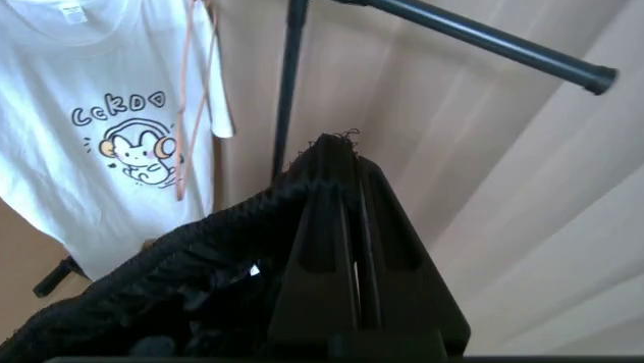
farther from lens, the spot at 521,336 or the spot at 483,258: The spot at 521,336
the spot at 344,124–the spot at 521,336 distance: 99.7 cm
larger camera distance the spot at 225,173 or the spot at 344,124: The spot at 225,173
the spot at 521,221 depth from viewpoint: 74.9 cm
